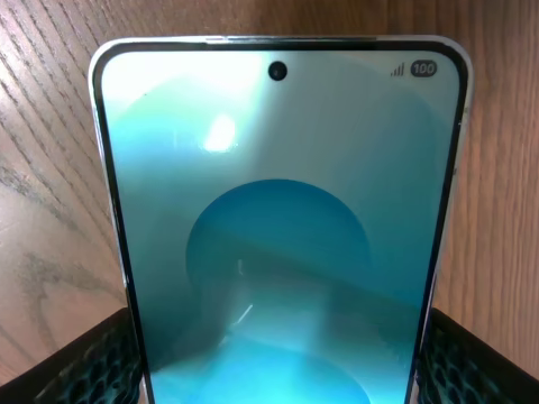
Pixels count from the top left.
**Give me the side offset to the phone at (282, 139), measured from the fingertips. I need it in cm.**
Roughly 0.3 cm to the right for the phone.

